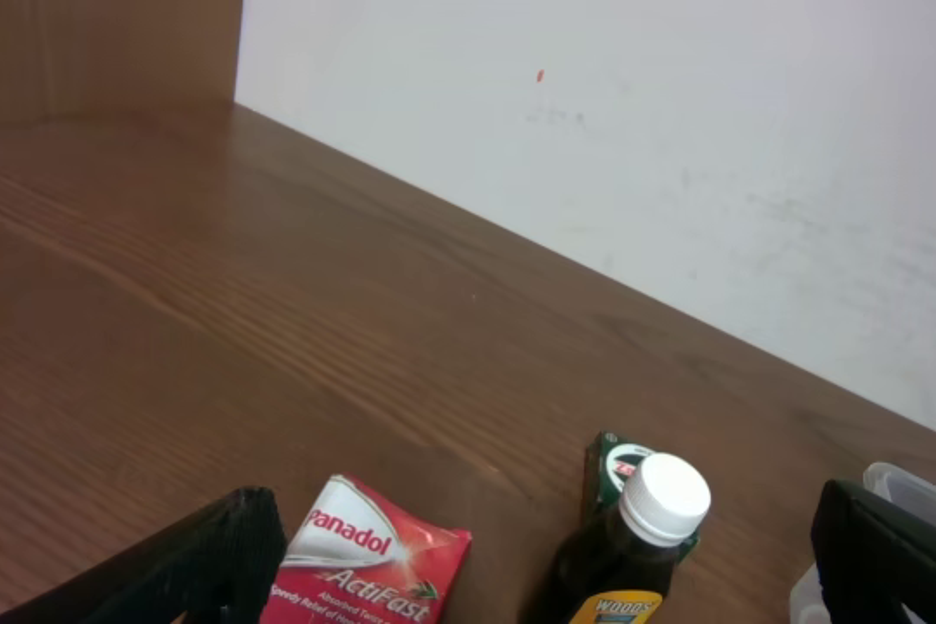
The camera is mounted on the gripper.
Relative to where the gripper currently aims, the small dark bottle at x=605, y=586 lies 3 centimeters right and 12 centimeters down.
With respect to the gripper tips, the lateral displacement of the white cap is 5 centimeters right.
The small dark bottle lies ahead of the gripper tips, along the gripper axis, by 8 centimeters.
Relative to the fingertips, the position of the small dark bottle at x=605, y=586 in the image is lower.
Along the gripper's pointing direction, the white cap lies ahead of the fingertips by 8 centimeters.
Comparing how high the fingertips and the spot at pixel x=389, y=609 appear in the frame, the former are higher.
